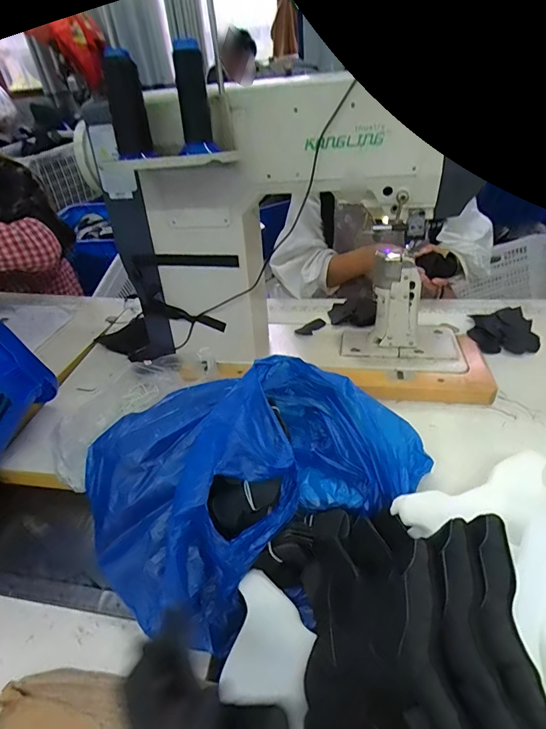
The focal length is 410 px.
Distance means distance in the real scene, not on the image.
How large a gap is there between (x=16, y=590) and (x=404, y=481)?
533mm

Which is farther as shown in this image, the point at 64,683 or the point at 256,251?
the point at 256,251

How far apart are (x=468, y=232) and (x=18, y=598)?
3.677 feet

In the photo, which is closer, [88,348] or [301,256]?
[88,348]

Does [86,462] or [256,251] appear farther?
[256,251]

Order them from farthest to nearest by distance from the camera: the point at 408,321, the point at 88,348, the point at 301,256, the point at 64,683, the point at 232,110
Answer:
the point at 301,256, the point at 88,348, the point at 408,321, the point at 232,110, the point at 64,683

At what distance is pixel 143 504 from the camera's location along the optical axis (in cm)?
50.8

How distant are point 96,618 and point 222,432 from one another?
28.5 cm

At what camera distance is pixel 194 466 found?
19.72 inches

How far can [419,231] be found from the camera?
24.06 inches

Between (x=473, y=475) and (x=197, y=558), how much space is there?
14.51 inches

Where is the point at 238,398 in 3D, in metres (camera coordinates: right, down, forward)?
(-0.044, 0.044, 0.524)

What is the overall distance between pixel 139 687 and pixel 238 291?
1.715 feet

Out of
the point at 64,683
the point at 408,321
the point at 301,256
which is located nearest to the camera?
the point at 64,683

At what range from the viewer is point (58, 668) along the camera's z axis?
474 mm

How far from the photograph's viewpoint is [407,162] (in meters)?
0.550

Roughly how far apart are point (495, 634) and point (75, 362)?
2.676 feet

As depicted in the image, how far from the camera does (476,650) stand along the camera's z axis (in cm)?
30.6

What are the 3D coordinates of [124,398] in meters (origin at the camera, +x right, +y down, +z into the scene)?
(-0.256, 0.059, 0.709)

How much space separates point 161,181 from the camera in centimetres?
61.0

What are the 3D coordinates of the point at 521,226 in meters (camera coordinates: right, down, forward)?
(1.293, -0.718, 2.141)

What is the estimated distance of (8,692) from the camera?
449 mm

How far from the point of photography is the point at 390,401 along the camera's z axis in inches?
25.85
